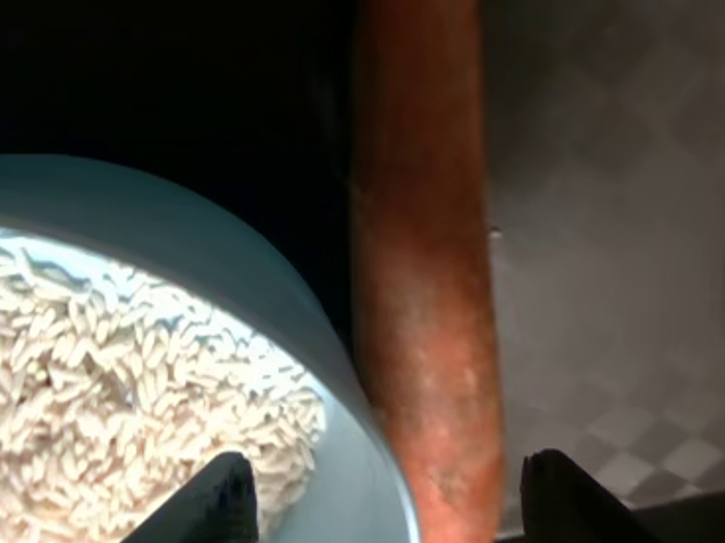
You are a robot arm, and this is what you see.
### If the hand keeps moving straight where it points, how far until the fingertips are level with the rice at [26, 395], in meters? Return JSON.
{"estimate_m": 0.021}

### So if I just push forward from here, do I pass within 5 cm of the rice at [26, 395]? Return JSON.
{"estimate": false}

